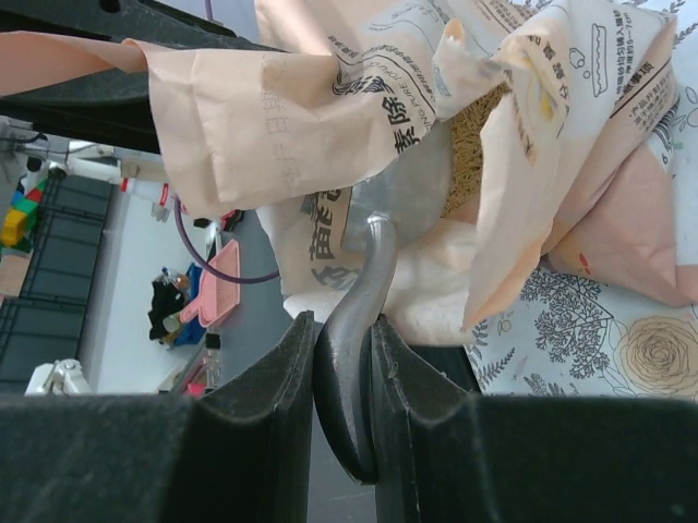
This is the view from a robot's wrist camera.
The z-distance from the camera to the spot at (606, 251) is 8.0 inches.
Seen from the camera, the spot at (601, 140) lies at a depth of 7.2 inches.
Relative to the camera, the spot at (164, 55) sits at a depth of 5.6 inches.
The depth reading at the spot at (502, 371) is 11.0 inches.
